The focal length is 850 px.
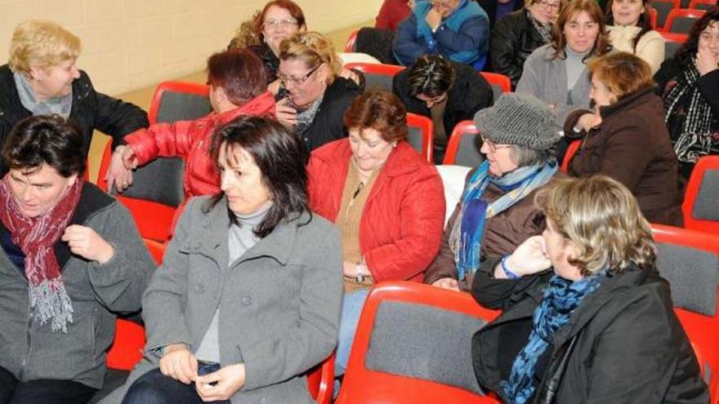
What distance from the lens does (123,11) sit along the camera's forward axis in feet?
21.2

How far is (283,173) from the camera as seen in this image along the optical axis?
2.33m

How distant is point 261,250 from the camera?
229 centimetres

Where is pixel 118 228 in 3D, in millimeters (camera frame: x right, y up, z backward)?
(-693, -78, -2441)

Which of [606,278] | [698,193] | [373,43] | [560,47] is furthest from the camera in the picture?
[373,43]

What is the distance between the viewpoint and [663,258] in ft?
8.92

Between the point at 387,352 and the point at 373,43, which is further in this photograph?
the point at 373,43

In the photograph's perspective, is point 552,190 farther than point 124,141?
No

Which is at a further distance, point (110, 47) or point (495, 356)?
point (110, 47)

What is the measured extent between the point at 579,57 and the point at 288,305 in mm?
2899

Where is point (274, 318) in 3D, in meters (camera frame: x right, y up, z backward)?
(-0.23, -0.32, -2.30)

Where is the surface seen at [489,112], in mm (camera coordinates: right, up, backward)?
(443, 307, -2896)

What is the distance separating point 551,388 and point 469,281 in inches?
32.8

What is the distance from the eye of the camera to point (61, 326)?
2420mm

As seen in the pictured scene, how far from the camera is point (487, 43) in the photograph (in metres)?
5.20

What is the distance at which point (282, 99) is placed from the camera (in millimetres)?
3799

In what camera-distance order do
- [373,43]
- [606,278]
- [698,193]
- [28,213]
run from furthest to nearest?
[373,43] → [698,193] → [28,213] → [606,278]

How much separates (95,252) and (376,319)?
2.62 ft

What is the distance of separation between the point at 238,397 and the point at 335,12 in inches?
322

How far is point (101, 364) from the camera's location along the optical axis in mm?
2500

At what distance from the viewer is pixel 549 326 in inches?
83.1

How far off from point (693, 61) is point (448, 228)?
216cm

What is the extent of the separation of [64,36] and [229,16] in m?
4.43
